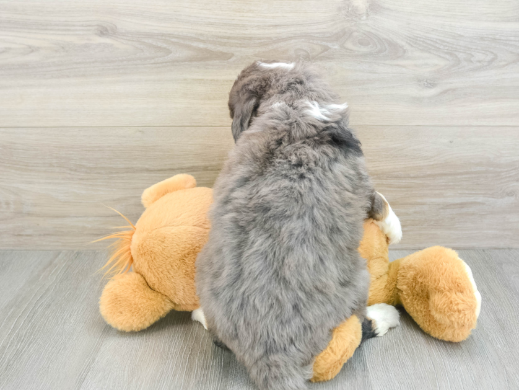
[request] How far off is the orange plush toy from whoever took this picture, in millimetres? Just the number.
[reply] 602
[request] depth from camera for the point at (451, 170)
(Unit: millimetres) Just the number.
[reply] 765
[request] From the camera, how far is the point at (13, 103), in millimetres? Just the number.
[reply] 715
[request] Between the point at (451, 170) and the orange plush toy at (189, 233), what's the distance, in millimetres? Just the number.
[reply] 404
